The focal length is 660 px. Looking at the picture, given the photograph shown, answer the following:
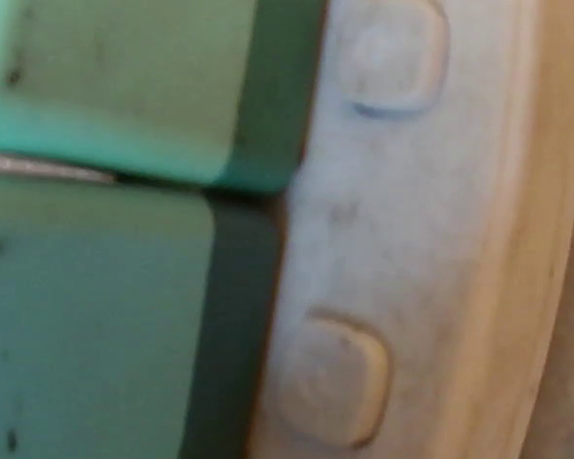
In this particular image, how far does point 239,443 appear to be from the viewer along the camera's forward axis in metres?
0.080

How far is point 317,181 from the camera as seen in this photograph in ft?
0.255

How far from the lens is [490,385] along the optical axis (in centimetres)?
6.8

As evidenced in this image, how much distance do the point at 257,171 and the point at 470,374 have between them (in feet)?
0.106

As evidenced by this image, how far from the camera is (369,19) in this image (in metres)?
0.075

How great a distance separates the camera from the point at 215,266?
7.2 cm

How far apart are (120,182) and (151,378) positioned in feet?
0.071

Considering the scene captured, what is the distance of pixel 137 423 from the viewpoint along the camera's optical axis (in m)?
0.068

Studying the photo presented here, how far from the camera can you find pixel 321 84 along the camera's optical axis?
78 mm

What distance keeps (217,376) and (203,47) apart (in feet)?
0.123

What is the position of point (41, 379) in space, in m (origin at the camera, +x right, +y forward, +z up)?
(-0.024, 0.059, -0.014)

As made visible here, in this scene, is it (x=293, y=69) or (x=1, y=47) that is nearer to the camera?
(x=1, y=47)

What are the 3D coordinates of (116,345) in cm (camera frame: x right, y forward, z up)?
(-1.7, 6.5, -1.2)

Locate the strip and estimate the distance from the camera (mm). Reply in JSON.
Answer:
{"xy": [437, 283], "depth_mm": 68}

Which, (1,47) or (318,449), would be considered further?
(318,449)

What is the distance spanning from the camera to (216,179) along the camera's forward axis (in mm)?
72
